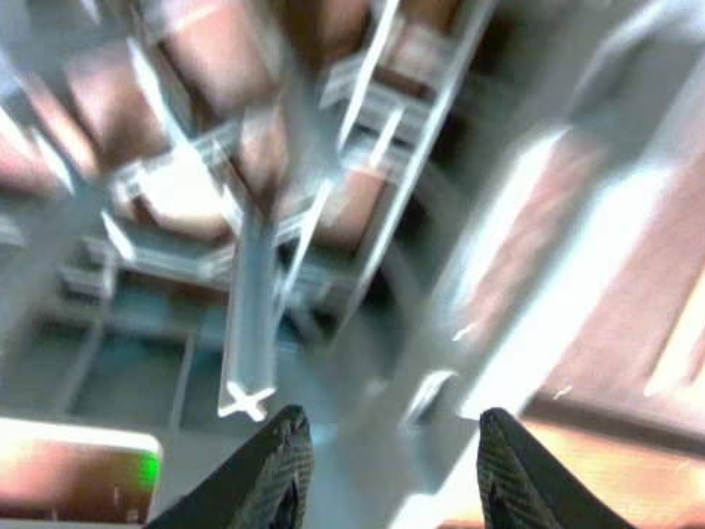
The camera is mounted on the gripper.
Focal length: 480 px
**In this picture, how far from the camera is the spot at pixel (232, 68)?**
Approx. 159mm.

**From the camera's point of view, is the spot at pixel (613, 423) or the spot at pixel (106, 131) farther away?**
The spot at pixel (613, 423).

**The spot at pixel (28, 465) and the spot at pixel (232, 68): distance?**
Approx. 205mm.

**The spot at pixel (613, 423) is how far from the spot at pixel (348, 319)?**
Approx. 191mm.

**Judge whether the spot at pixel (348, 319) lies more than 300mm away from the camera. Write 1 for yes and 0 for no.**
0

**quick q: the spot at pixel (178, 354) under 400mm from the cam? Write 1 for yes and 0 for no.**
1

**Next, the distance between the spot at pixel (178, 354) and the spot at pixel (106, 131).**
Approx. 84mm.

